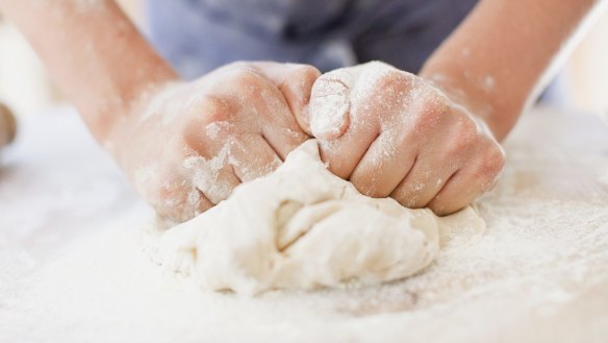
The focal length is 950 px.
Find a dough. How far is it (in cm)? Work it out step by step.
Pixel: (302, 234)
Opposite edges: (146, 243), (480, 224)
Size in the image = √((480 − 146)² + (243 − 224)²) = 335 px
Actual size ≈ 17.0 cm
Distance from the camera = focal length × actual size ÷ size in the image = 950 × 17.0 ÷ 335 = 48.2 cm
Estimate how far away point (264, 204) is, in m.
0.487
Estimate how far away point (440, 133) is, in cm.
52.7
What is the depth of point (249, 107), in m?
0.532
